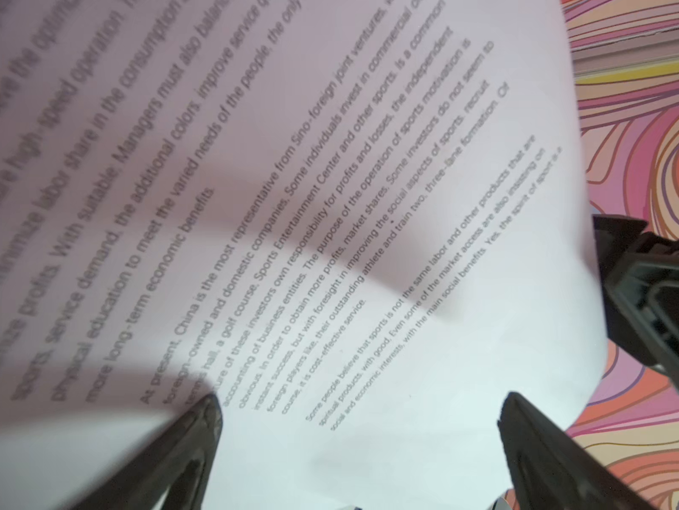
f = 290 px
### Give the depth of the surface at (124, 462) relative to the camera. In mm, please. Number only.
86

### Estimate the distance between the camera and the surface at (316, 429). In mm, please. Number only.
125

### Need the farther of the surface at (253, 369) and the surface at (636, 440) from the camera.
surface at (636, 440)

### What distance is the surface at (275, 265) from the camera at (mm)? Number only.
103

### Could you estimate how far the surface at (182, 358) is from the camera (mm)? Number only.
92

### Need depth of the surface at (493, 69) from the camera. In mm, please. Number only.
83

